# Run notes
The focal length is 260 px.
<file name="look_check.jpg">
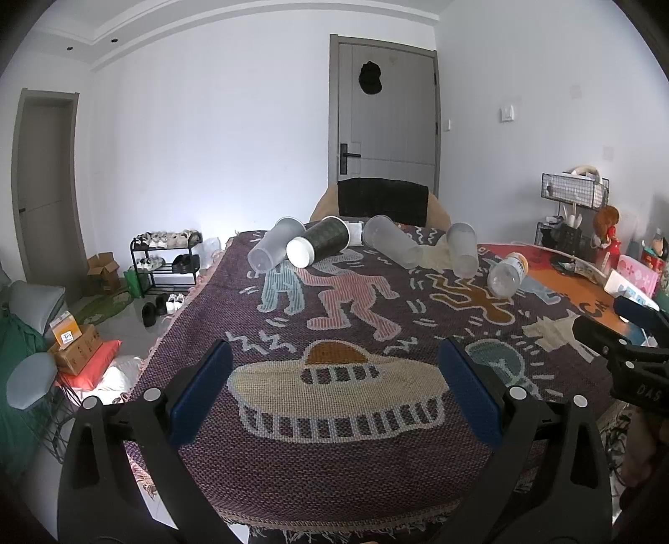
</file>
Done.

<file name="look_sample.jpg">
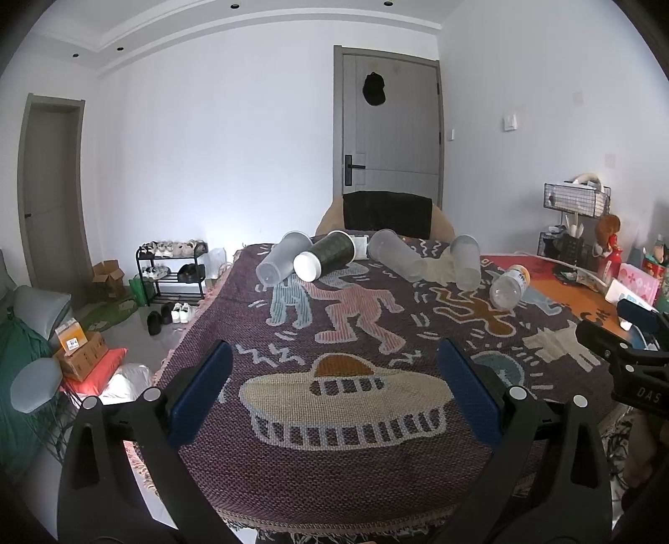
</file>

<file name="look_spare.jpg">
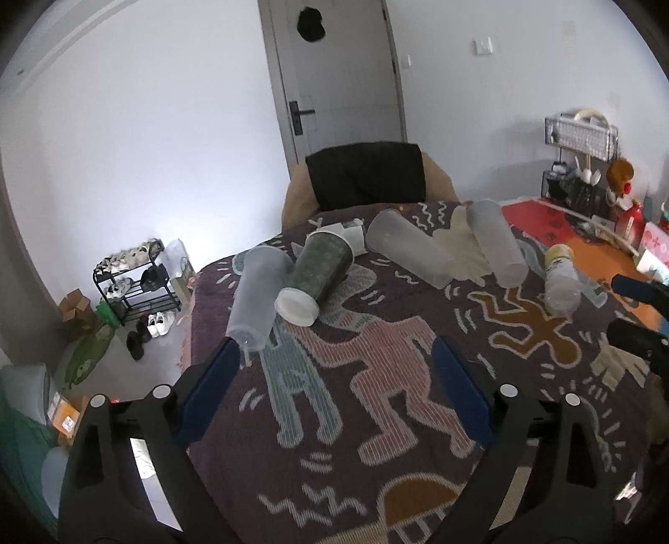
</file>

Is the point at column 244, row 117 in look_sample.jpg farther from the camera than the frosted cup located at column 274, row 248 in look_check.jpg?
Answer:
yep
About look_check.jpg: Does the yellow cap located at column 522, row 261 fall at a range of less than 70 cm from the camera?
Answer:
yep
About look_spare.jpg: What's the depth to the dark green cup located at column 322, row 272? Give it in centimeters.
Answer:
35.9 cm
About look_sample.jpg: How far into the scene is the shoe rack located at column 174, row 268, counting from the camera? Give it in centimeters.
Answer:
186.9 cm
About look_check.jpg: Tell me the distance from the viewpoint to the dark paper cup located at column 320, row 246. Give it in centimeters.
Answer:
52.1 cm
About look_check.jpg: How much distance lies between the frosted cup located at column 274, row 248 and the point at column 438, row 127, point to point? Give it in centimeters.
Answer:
191.9 cm
